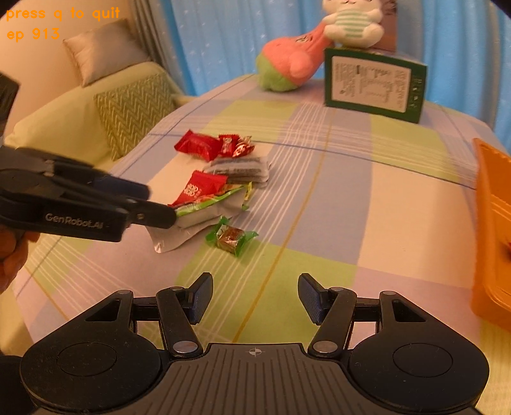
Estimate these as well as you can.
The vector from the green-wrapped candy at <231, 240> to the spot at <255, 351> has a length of 17 cm.
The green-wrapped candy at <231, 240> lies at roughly 22 cm from the camera.
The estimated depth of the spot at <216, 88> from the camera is 60 cm.
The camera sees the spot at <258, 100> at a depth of 49 cm.
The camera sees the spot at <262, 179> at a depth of 28 cm.
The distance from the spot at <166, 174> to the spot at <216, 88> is 40 cm.
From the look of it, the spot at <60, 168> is 14 cm from the camera.
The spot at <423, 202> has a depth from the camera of 24 cm.
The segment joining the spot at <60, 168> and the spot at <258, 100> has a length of 45 cm.
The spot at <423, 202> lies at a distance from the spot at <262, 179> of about 20 cm.
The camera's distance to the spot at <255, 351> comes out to 6 cm.
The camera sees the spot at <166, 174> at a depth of 33 cm.
